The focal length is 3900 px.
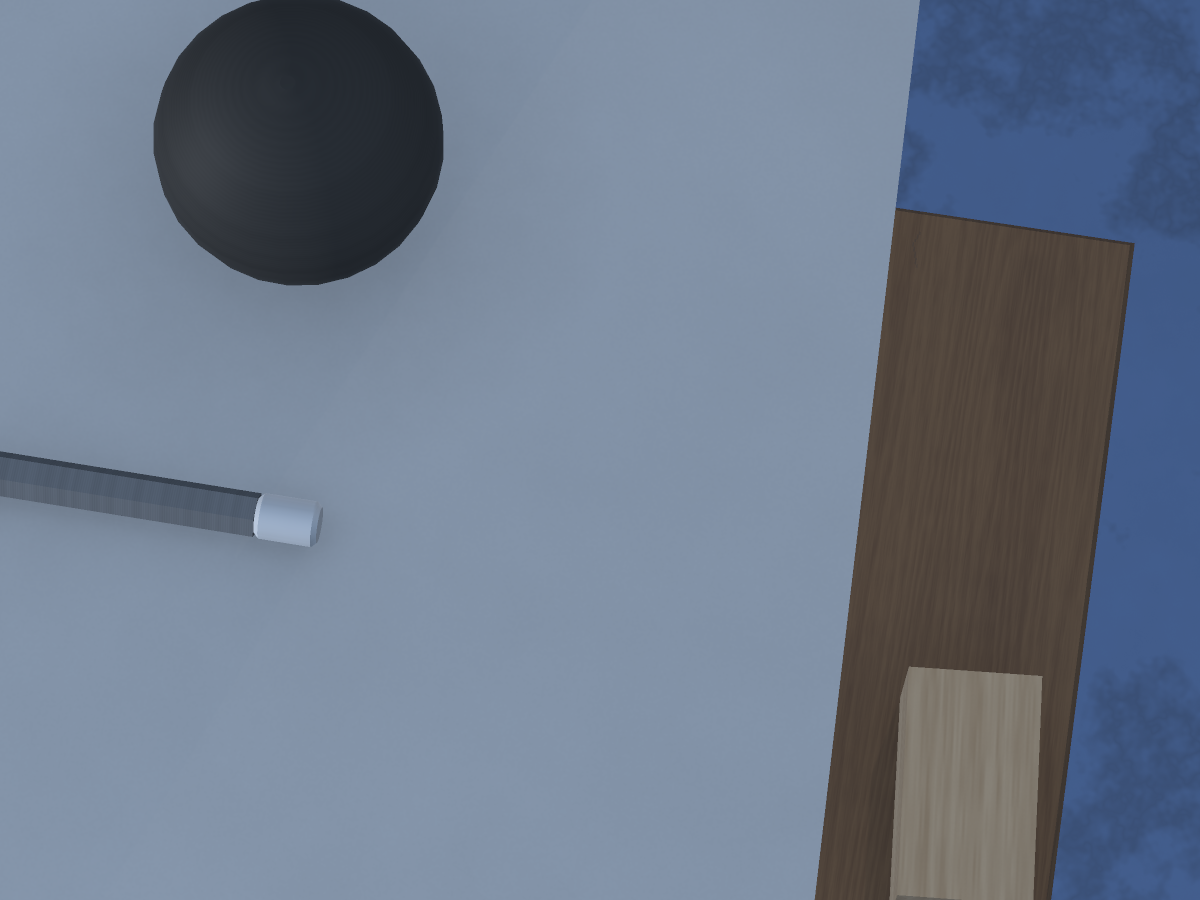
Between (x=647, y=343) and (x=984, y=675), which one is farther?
(x=984, y=675)

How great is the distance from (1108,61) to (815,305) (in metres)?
1.77

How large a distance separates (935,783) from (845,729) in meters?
0.07

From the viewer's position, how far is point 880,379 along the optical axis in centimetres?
153.6

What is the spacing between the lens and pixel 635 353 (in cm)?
78.0

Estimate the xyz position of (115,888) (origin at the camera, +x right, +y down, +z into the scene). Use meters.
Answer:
(-0.093, 0.084, 0.747)

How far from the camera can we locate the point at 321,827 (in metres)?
0.75

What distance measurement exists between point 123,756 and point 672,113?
17.2 cm

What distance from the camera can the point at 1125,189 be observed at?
2.49 metres

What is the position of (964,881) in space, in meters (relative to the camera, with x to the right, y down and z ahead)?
(0.133, 0.158, 1.426)

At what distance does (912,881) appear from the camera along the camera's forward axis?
1426 mm

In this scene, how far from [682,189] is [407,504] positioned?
86mm

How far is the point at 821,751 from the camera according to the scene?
755 millimetres

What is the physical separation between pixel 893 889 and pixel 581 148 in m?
0.70

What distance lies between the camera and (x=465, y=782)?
753 mm

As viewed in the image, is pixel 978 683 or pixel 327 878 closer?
pixel 327 878

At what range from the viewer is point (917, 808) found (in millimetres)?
1435

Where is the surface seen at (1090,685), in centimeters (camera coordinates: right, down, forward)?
(30.1, 14.4, 239.1)

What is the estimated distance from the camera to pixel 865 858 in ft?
4.85

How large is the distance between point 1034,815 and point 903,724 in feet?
0.20
